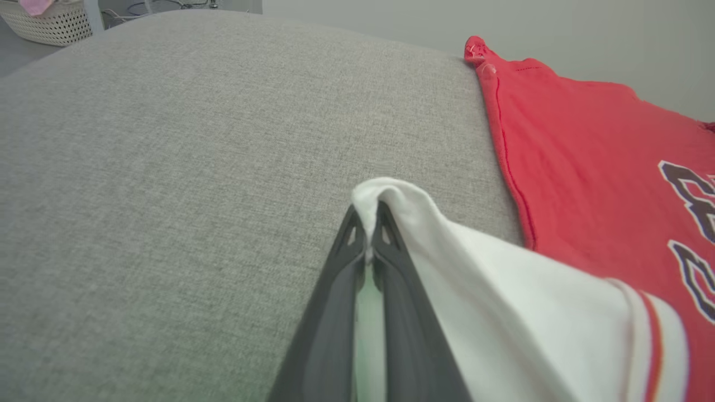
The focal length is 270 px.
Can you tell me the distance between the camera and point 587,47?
46.9 cm

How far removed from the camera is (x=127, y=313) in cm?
9.4

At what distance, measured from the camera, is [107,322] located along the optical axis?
0.091m

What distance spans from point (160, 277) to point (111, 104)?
0.131 m

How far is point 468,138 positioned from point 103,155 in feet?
0.684

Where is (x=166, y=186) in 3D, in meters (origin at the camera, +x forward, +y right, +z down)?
(0.127, -0.090, -0.002)

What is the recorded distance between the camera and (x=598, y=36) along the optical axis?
1.486ft

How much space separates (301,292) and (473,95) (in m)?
0.199

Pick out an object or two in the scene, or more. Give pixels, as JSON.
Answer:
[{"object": "white woven basket", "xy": [51, 28]}]

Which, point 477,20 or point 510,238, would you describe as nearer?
point 510,238

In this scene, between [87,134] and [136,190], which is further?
[87,134]

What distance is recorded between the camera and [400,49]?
273 millimetres

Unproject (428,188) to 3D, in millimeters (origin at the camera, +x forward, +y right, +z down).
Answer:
(143, 38, -2)

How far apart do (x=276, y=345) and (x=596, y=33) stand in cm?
66.1

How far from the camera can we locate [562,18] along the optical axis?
0.447 meters

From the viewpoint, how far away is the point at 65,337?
8.7cm

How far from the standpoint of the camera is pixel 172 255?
0.108 m

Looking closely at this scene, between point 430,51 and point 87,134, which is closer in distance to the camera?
point 87,134
